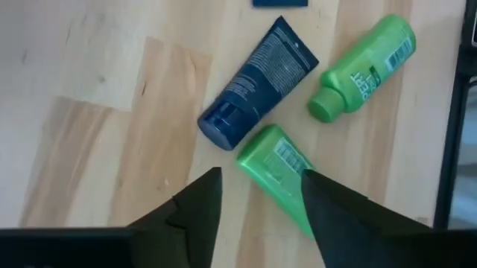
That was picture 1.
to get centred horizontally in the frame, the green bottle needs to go left.
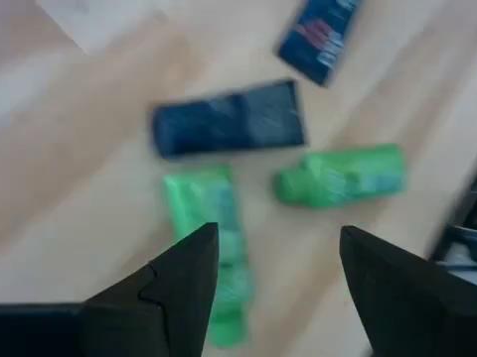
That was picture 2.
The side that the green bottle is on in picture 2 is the right.
